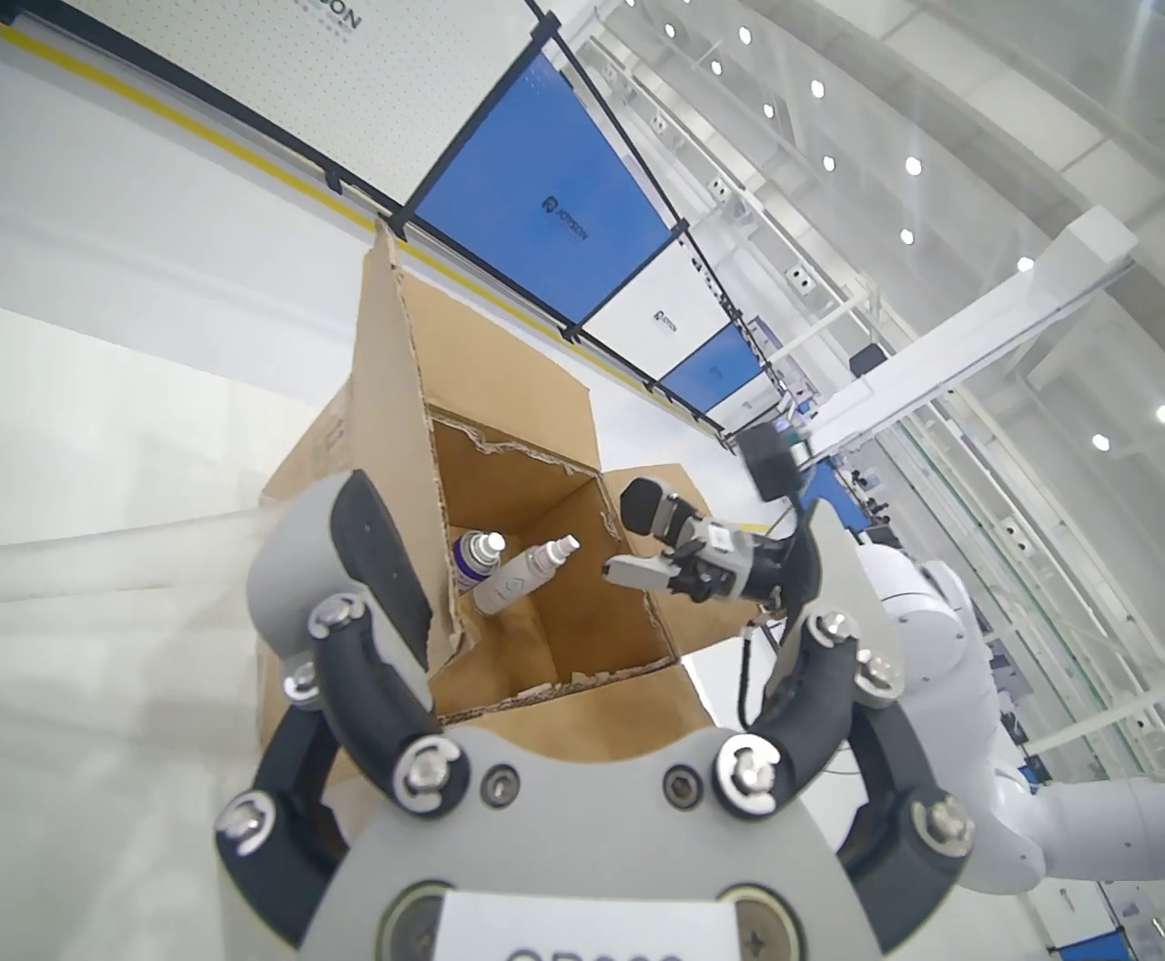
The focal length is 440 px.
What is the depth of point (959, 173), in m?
5.010
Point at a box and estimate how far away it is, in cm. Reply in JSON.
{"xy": [467, 429], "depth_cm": 38.7}
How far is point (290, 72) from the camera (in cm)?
149.1
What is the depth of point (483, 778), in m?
0.060
